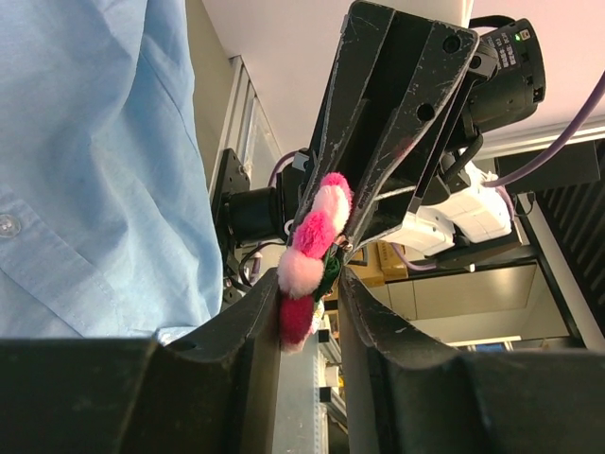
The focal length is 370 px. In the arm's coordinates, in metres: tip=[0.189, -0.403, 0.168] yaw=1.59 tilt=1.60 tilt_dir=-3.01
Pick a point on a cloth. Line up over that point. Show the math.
Cloth: at (110, 253)
Where the gripper would land: (44, 324)
Offset right in the image ≈ 0.003 m
Offset up in the image ≈ 0.047 m
Image right, in the arm's axes = (cos(yaw), sin(yaw)) = (cos(1.59), sin(1.59)) = (-0.019, 1.000)
Image up, in the arm's axes = (-sin(yaw), cos(yaw)) = (-1.000, -0.019)
Move = offset right × image right + offset up × image up = 0.003 × (-0.019, 1.000) + 0.047 × (-1.000, -0.019) = (-0.047, 0.002) m
New position = tip + move = (0.189, -0.403) + (-0.047, 0.002) = (0.142, -0.401) m
Length of the move = √((-0.047)² + 0.002²) = 0.047 m
Lined up before the move (within 0.02 m)? 0.047 ≥ 0.02, so no
